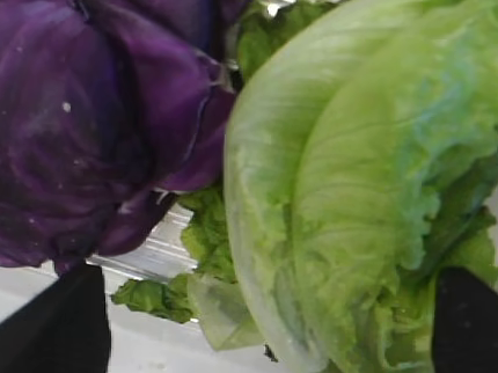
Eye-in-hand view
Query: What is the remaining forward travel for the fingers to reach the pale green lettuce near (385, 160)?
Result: 1.1 centimetres.
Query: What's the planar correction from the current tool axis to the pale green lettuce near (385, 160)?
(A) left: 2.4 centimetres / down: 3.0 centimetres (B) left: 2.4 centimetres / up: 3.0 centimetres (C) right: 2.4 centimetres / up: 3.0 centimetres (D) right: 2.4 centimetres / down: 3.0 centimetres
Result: (C)
